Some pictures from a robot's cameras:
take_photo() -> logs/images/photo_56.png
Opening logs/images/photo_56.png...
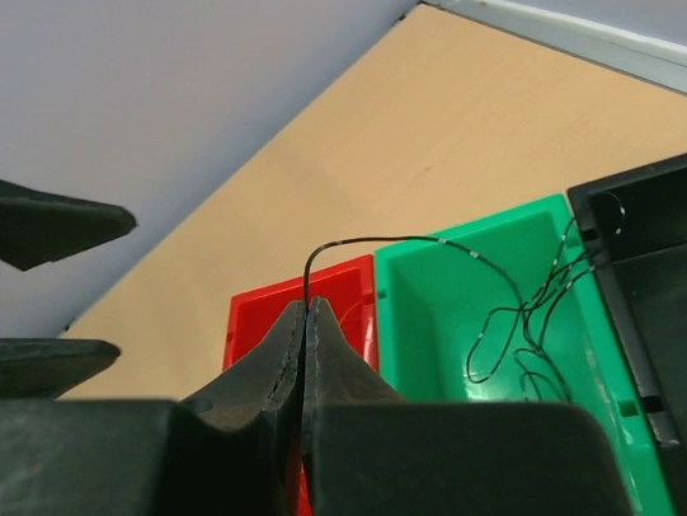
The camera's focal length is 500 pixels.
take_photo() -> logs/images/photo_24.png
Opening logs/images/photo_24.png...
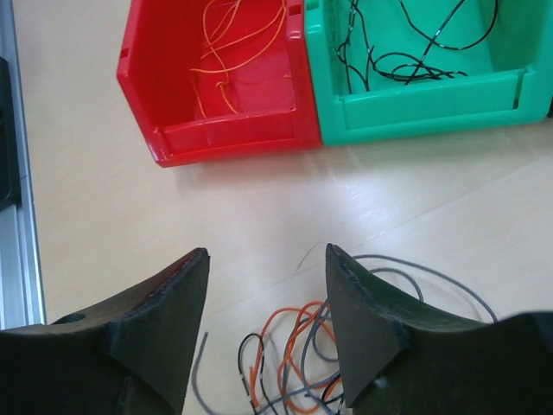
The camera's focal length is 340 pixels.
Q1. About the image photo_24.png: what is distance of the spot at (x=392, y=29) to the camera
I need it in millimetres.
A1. 250 mm

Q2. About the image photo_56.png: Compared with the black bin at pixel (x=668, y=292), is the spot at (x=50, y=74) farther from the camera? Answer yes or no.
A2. yes

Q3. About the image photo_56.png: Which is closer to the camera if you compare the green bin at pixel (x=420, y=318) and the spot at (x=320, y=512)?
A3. the spot at (x=320, y=512)

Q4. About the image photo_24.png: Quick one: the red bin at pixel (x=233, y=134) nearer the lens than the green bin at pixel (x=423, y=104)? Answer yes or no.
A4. no

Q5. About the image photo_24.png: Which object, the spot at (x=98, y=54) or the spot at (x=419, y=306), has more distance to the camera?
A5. the spot at (x=98, y=54)

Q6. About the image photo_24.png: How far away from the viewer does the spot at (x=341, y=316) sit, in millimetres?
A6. 113 mm

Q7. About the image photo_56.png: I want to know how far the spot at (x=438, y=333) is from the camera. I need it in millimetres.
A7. 362 mm

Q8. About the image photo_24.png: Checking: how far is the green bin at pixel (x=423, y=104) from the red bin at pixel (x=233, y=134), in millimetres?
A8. 115 mm

